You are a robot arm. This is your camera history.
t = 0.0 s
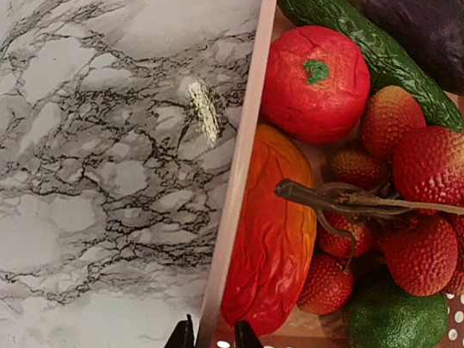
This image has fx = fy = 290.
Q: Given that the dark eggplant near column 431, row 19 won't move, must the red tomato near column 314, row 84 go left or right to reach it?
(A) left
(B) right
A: B
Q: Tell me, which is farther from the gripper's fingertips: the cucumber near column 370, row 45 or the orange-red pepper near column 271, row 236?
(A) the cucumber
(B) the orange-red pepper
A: A
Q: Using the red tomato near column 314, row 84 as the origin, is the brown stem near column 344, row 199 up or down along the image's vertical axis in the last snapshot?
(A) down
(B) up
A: A
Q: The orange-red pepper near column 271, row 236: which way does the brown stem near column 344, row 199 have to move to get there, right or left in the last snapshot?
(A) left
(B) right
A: A
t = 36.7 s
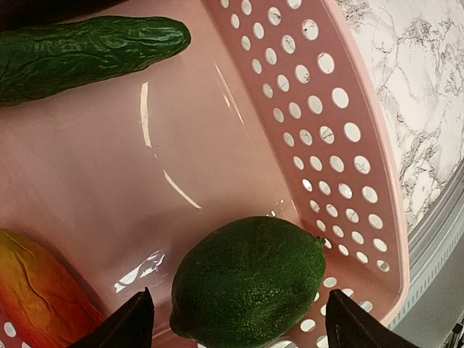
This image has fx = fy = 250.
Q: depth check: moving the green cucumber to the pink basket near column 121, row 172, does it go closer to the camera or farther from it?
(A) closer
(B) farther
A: B
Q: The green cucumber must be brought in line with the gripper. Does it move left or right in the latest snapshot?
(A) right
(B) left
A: A
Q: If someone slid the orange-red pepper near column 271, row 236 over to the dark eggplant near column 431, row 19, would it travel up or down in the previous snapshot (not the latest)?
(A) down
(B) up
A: B
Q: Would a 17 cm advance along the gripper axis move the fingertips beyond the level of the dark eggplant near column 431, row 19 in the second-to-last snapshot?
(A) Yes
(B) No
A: A
